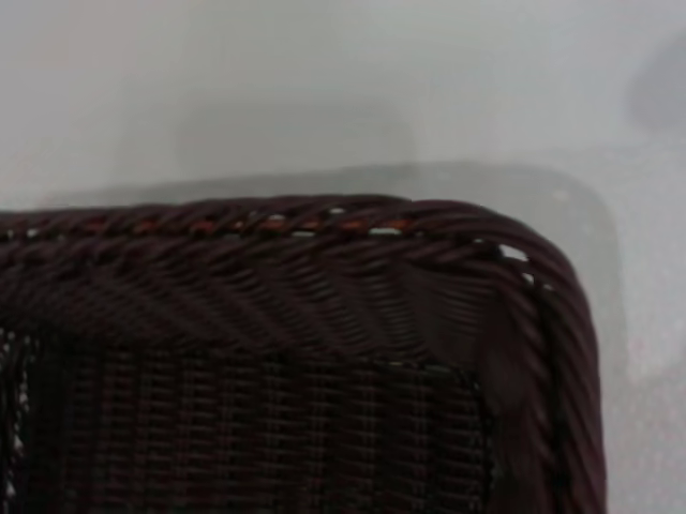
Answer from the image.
The point at (605, 242) has a depth from the camera of 291 millimeters.
The black basket at pixel (323, 354) is at a depth of 296 millimeters.
The camera is separated from the point at (458, 401) by 280 millimeters.
In the real scene, the black basket at pixel (323, 354) and the point at (458, 401) are separated by 63 millimeters, point to point.
From the viewpoint of this photo, the point at (322, 492) is 287 millimeters away.
The estimated depth of the point at (578, 224) from the camera is 295 millimeters.
The point at (435, 411) lies at a distance from the point at (242, 378) of about 90 millimeters.
